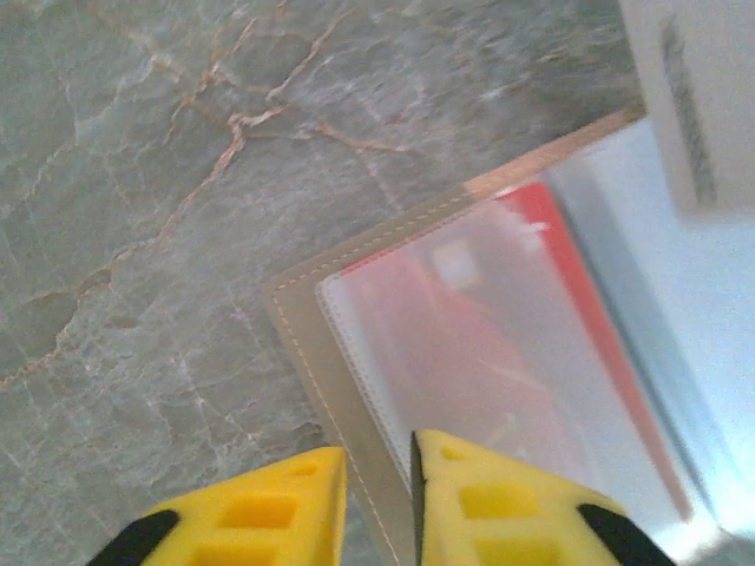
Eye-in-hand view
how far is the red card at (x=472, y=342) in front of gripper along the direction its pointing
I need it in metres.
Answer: 0.026
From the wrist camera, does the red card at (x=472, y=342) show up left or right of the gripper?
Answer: right
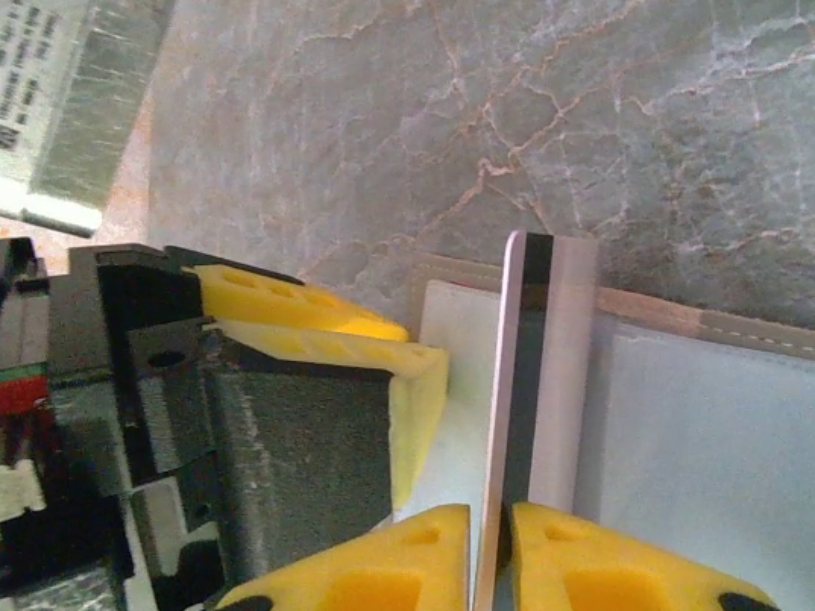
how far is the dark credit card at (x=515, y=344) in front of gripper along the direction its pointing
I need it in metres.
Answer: 0.019
